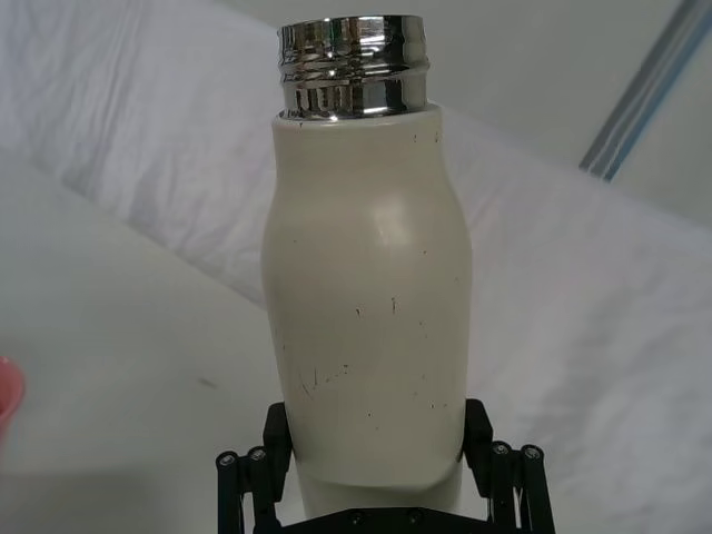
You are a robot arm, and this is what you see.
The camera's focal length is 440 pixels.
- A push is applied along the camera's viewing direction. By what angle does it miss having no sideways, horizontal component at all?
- Approx. 72 degrees
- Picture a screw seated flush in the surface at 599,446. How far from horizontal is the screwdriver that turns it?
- Approx. 0 degrees
